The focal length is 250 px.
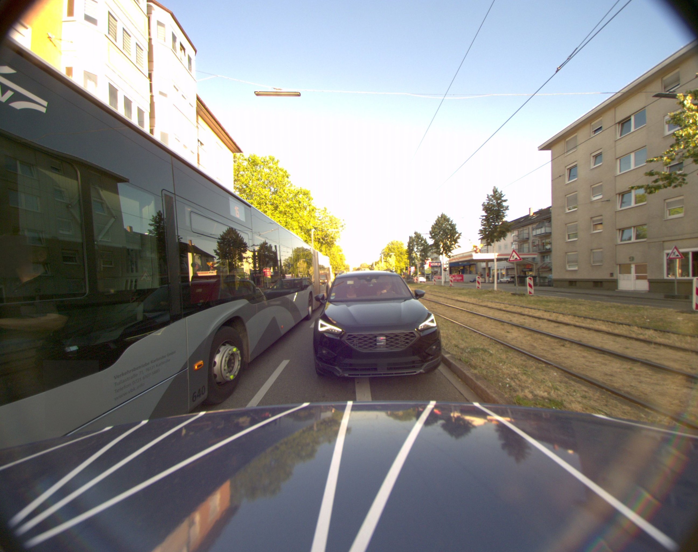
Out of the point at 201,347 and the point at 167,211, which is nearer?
the point at 167,211

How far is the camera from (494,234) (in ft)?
55.7

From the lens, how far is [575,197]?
2227 centimetres

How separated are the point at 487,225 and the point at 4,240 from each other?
20.4 meters

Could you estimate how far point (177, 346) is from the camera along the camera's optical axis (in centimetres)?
230

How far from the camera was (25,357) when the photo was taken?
1.32 meters

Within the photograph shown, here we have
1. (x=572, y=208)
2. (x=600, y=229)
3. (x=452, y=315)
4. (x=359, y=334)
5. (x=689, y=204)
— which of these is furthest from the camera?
(x=572, y=208)

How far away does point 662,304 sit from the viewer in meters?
12.5

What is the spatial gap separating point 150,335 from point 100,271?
0.60 meters

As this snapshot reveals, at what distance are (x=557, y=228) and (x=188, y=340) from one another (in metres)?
31.5

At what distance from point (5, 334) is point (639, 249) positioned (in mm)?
27844

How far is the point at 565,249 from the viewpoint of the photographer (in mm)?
23327

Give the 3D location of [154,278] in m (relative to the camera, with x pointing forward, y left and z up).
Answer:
(2.10, 1.67, 0.00)

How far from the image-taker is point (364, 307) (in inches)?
161

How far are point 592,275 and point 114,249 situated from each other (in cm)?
2921

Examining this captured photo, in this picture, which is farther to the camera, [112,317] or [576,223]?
[576,223]

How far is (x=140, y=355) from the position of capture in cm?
187

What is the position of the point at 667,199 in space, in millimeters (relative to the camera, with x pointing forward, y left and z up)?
(15856, -20512, 5133)

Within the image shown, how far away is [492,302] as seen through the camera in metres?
13.8

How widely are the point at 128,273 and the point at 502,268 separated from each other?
6884 cm

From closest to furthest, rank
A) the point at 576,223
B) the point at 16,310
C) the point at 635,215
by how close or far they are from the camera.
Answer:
the point at 16,310, the point at 635,215, the point at 576,223

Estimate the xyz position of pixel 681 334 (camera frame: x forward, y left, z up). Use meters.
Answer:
(6.14, -8.30, -1.38)
